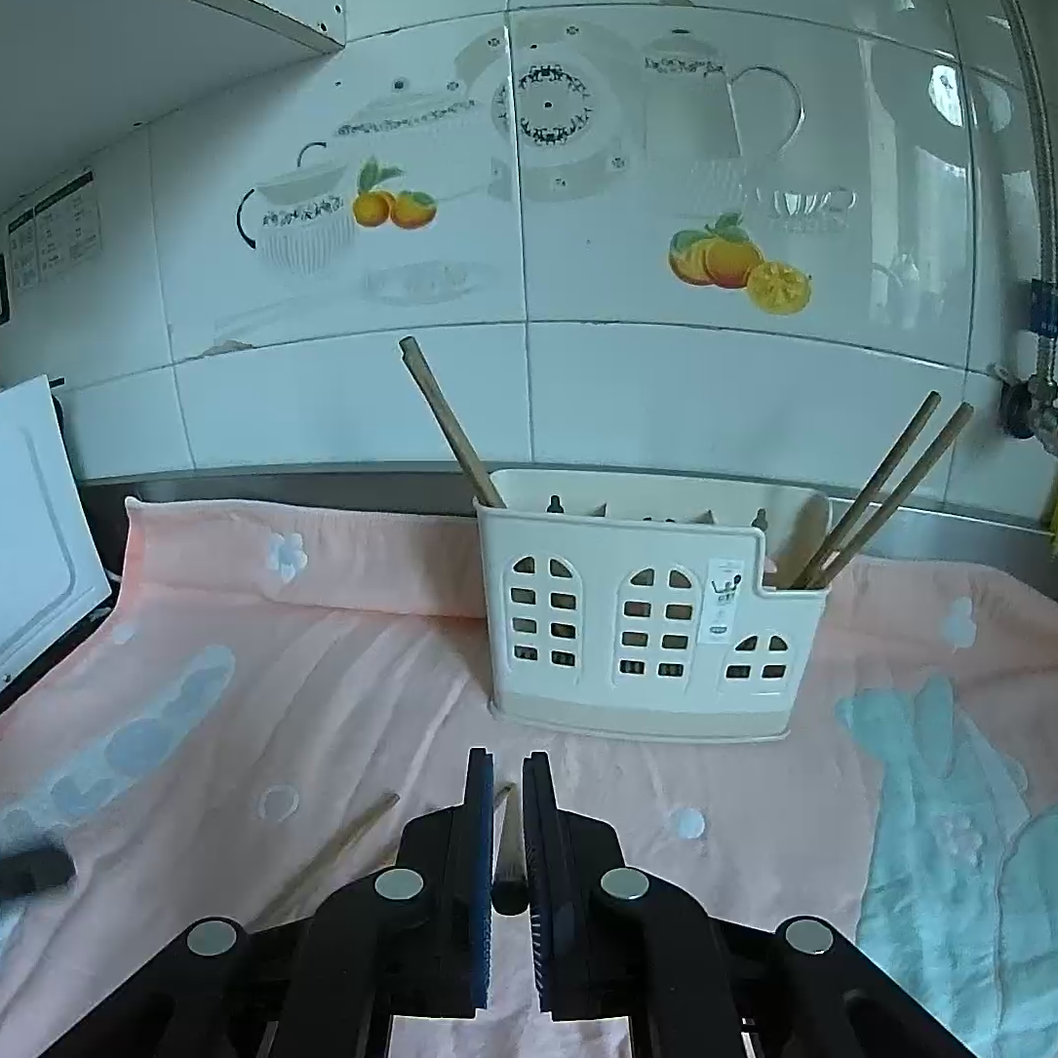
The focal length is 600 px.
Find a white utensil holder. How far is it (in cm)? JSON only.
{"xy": [639, 612], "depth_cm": 31.0}
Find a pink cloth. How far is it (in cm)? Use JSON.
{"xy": [352, 630], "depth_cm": 46.9}
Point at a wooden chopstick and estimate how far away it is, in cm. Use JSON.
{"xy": [931, 402], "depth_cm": 25.3}
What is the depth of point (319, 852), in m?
0.29
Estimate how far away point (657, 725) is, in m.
0.35
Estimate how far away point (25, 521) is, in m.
0.41
